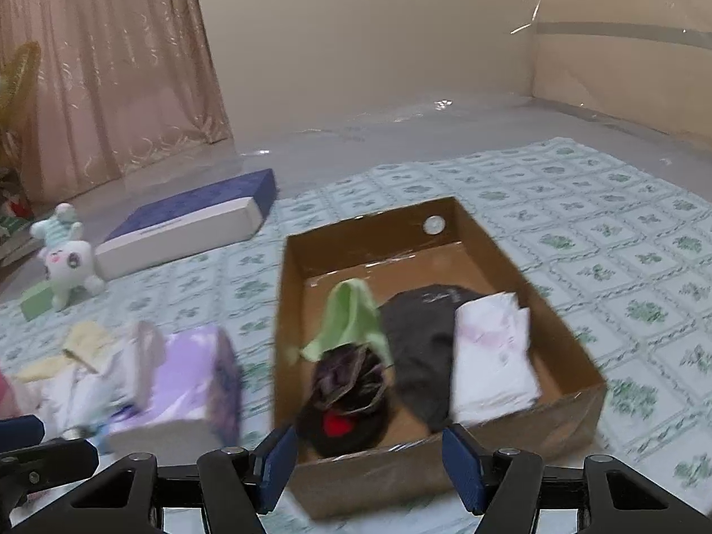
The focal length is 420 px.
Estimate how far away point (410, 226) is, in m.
0.517
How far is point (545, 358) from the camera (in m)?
0.334
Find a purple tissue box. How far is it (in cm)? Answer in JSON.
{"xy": [185, 387], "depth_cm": 30.8}
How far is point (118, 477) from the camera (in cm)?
8.1
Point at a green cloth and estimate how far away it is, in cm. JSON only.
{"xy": [351, 317], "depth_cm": 38.3}
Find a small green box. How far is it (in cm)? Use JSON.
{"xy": [39, 300], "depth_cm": 67.0}
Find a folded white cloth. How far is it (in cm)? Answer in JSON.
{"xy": [491, 356], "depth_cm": 29.7}
